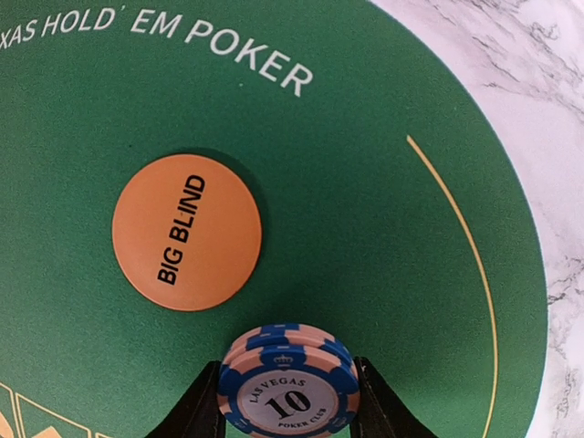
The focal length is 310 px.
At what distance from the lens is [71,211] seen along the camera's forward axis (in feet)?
0.307

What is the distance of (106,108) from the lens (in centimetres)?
9.4

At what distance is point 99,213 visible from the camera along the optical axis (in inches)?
3.72

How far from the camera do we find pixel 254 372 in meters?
0.077

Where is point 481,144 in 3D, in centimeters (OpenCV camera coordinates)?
(7.7, -2.8, 10.4)

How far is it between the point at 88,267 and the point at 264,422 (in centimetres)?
7.7

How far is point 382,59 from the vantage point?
0.330ft

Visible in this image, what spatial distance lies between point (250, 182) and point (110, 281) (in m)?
0.059

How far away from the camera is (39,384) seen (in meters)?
0.092

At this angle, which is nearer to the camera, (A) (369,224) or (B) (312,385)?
(B) (312,385)

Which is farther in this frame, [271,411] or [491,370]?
[491,370]

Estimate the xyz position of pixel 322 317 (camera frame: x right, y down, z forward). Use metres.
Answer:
(0.012, 0.033, 0.099)

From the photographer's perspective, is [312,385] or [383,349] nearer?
[312,385]

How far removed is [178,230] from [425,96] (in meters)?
0.098

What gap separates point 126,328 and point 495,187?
0.482 feet

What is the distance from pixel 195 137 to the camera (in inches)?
3.79

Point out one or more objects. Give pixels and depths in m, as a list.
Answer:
- orange BIG BLIND button [186, 232]: 0.093 m
- green poker mat [383, 228]: 0.101 m

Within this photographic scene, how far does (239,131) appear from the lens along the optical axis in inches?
3.82
